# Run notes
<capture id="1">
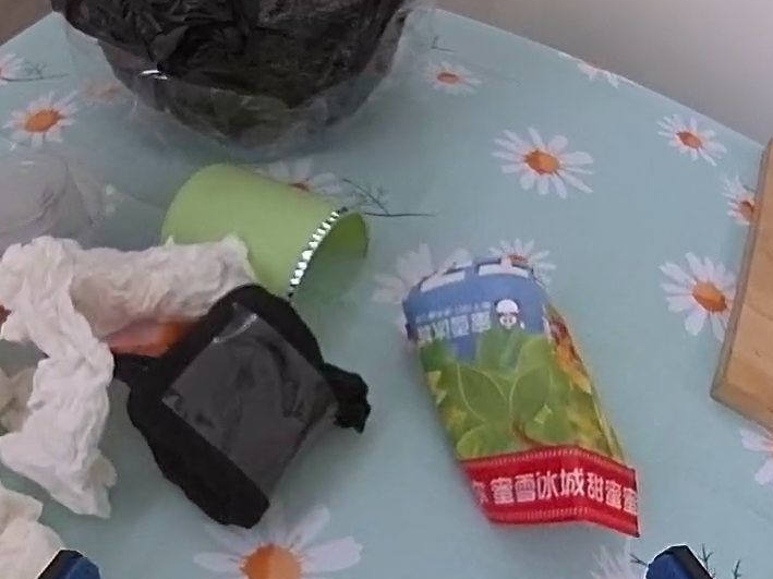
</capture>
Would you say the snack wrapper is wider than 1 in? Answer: Yes
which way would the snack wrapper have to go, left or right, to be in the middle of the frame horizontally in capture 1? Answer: Left
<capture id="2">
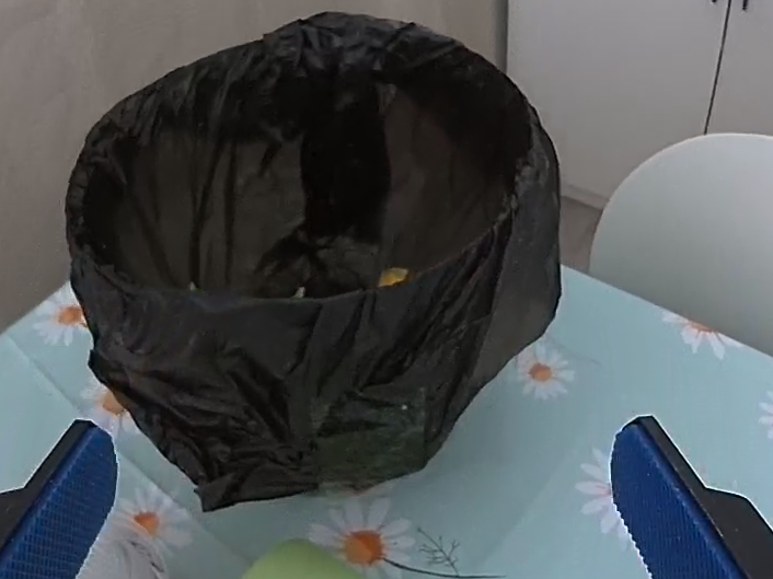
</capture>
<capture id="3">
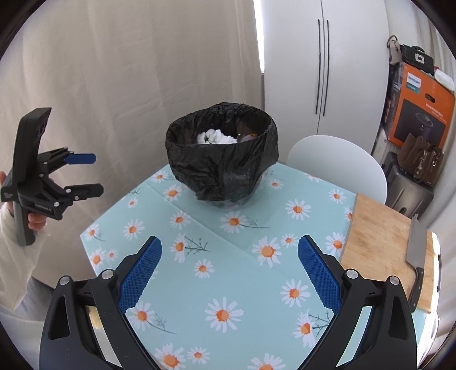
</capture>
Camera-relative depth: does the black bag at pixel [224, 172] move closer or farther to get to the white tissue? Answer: Farther
